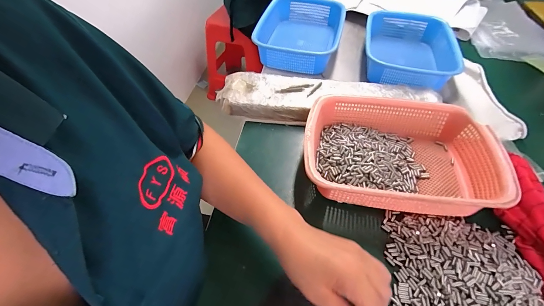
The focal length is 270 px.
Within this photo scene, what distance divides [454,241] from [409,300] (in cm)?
10.8

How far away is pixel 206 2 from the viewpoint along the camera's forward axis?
1.323 meters

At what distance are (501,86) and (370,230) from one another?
24.88 inches

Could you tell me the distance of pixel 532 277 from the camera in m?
0.359

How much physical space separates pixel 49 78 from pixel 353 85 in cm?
52.6

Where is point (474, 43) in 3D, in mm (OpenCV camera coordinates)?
(573, -312, 764)

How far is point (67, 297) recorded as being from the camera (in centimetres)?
17.5

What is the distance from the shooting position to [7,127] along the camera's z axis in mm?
134

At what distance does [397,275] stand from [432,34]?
2.173ft

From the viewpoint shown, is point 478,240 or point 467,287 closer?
point 467,287

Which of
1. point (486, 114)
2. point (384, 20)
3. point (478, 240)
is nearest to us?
point (478, 240)

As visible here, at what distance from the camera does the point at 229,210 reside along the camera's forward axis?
0.349 m

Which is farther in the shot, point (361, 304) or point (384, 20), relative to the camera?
point (384, 20)

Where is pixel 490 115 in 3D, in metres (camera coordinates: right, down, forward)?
(0.474, -0.081, 0.585)

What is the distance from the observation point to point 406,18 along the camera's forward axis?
73.2cm

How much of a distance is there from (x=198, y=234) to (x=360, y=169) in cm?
27.6

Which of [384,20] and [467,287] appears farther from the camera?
[384,20]

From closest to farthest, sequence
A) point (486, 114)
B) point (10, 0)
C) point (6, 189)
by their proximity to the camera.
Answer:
point (6, 189) → point (10, 0) → point (486, 114)

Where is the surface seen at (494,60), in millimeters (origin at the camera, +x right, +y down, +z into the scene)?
(611, -254, 739)

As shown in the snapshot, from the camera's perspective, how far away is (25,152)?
13.9cm

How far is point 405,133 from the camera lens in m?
0.533

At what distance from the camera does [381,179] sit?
44.0cm

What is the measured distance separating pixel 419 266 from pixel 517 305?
110 mm
